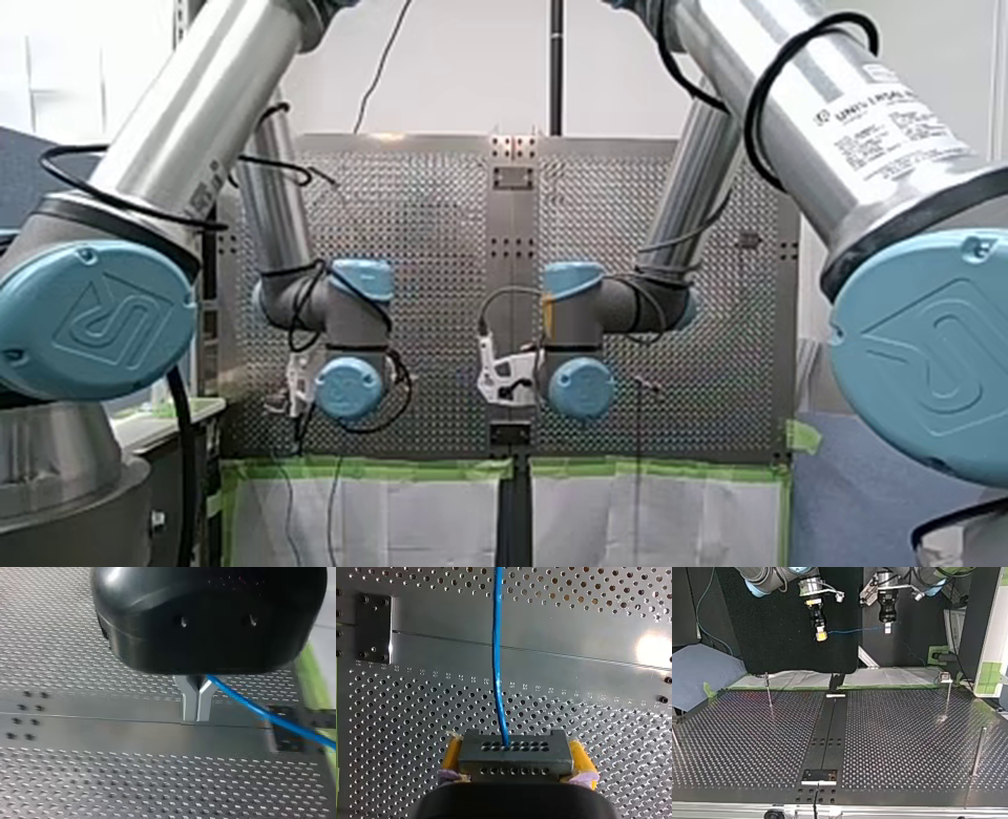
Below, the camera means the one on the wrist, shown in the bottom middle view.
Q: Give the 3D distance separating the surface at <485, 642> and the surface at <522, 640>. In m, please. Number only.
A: 0.055
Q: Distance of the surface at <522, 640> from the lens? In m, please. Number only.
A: 0.467
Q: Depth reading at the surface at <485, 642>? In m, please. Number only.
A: 0.472
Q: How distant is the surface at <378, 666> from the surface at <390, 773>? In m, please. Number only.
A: 0.182
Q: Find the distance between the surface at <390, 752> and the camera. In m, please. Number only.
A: 0.528
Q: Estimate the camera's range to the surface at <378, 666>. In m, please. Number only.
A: 0.495
